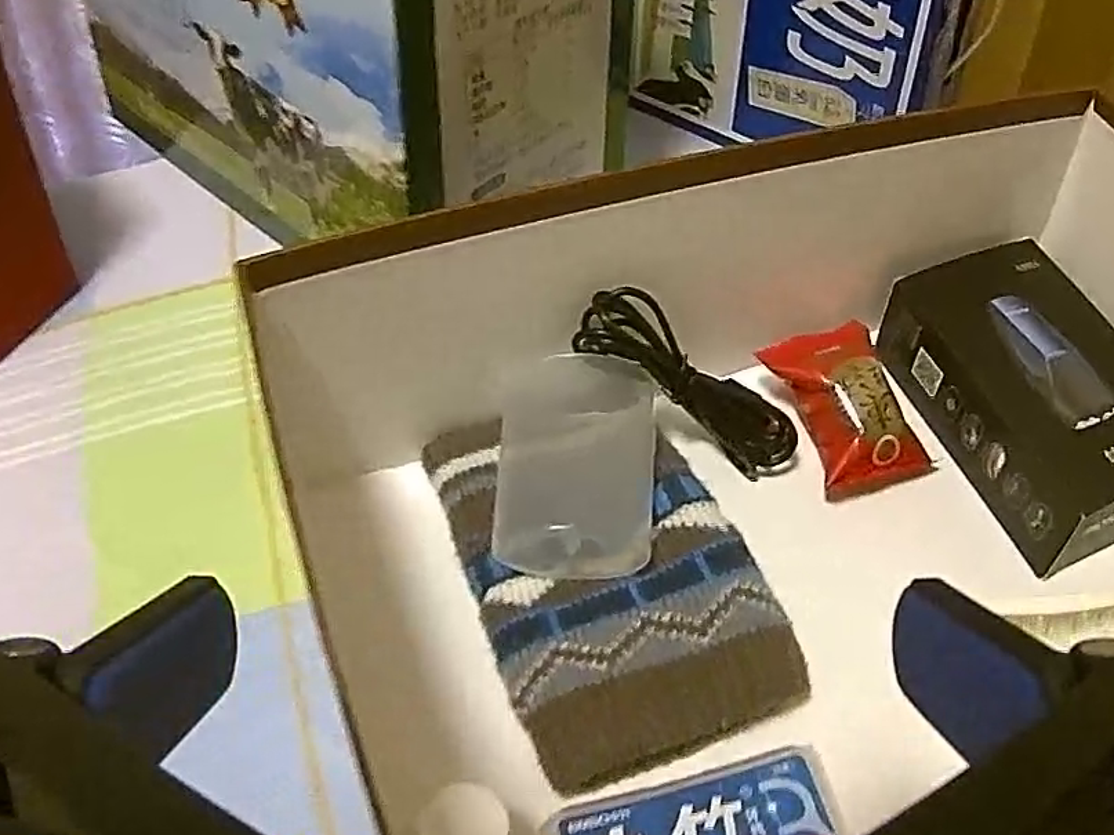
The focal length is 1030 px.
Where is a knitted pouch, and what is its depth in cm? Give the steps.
Position in the image: (621, 609)
Opposite edges: (484, 628), (741, 536)
Size in pixels = √((741 − 484)² + (628 − 536)²) = 273 px
Actual size ≈ 9.0 cm
Depth = focal length × actual size / size in pixels = 1030 × 9.0 / 273 = 34.0 cm
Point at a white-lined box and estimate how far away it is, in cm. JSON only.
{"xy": [1077, 167], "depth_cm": 40.2}
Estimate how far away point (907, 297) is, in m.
0.397
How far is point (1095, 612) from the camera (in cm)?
32.6
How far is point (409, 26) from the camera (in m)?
0.322
